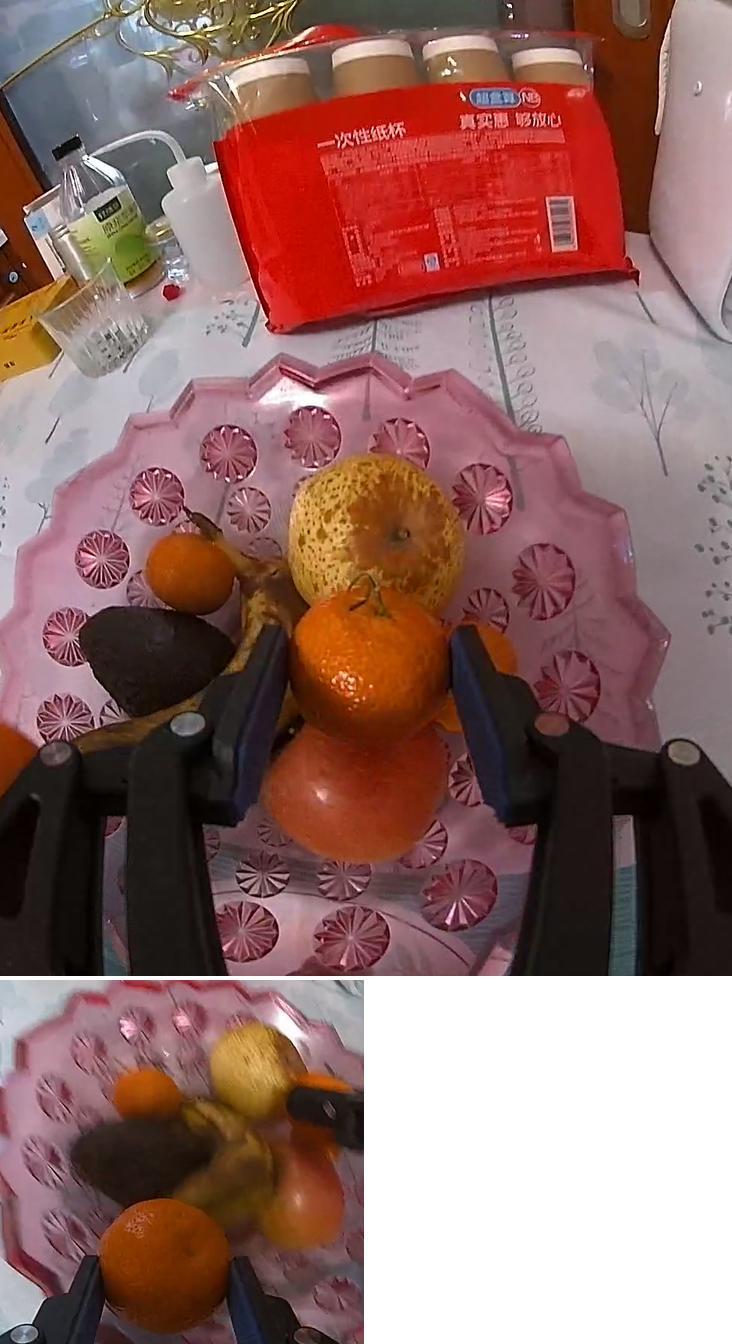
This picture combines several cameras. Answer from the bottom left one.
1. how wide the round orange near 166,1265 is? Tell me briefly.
About 41 mm across.
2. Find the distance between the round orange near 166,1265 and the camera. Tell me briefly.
Approximately 105 mm.
